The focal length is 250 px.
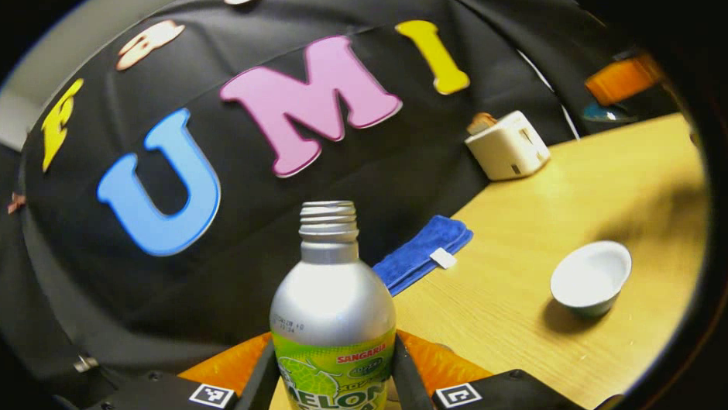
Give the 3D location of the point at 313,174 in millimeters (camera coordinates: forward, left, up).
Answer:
(564, 117, 81)

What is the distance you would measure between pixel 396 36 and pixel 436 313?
82.0 cm

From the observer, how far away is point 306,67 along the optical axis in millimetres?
538

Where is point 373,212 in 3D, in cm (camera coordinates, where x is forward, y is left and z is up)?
(61.3, -2.4, -2.2)

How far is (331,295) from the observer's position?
0.320ft

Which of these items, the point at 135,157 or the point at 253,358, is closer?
the point at 253,358

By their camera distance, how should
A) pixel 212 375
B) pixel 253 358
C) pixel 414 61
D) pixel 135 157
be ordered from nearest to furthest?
pixel 212 375 → pixel 253 358 → pixel 135 157 → pixel 414 61

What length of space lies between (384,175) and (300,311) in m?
0.542

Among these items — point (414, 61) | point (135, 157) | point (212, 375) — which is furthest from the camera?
point (414, 61)

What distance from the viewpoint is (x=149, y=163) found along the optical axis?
0.444 m

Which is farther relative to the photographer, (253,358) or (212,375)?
(253,358)

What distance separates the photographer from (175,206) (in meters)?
0.471

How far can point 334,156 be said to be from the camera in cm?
57.6

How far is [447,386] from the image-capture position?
0.071 metres

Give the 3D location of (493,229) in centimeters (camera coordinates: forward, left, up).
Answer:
(47.6, -27.8, -5.5)

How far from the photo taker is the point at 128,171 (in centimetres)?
42.4

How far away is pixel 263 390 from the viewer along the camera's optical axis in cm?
7.3

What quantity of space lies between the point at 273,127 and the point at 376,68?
34.1 cm

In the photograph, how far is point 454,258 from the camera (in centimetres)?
45.8

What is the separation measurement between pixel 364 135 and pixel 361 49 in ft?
0.999

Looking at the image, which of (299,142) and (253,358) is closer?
(253,358)

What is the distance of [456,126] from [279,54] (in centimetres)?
54.1

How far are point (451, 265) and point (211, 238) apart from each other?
0.537 metres
